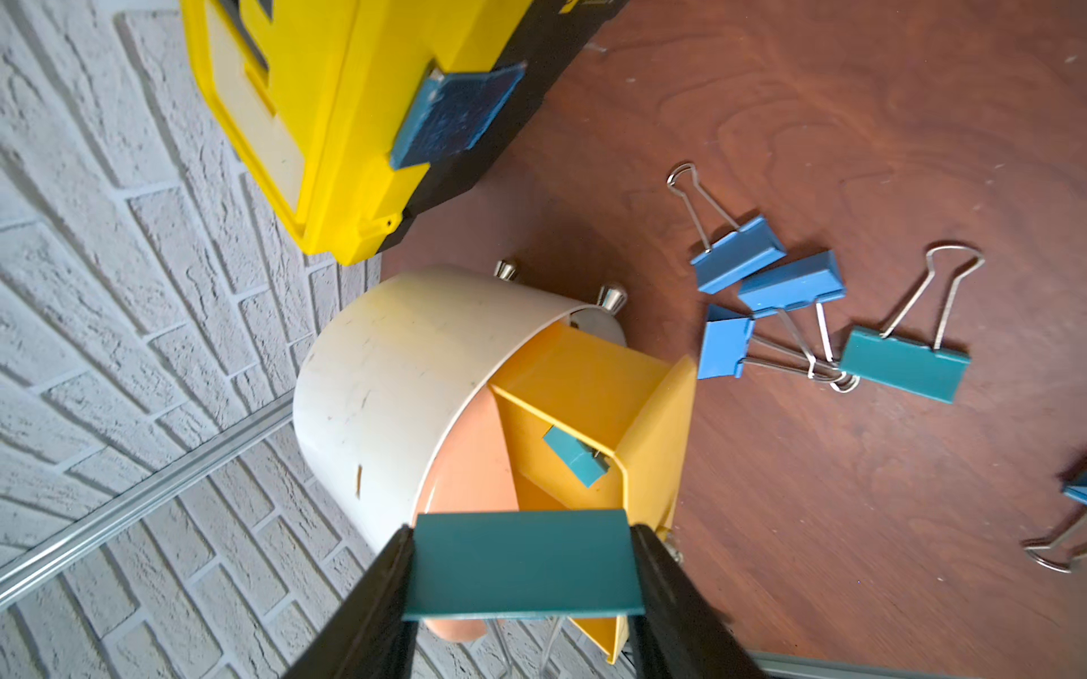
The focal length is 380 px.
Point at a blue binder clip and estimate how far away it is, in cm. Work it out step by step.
Position in the image: (749, 248)
Edges: (686, 163), (746, 277)
Size in pixels = sqrt((746 - 686)**2 + (277 - 163)**2) = 129 px
True size ~ 8.2 cm
Distance = focal length * true size / size in pixels = 380 * 8.2 / 129 = 24.2 cm
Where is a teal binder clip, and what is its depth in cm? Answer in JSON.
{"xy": [896, 361], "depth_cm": 22.4}
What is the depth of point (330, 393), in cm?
26.4
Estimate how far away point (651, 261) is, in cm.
30.7
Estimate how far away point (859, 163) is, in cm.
20.4
